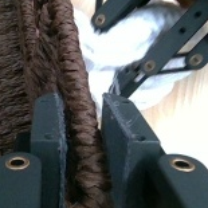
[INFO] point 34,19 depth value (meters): 0.193
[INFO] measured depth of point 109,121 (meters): 0.095
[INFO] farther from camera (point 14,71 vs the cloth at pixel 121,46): point 14,71
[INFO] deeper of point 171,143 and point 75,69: point 171,143
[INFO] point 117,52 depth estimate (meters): 0.157
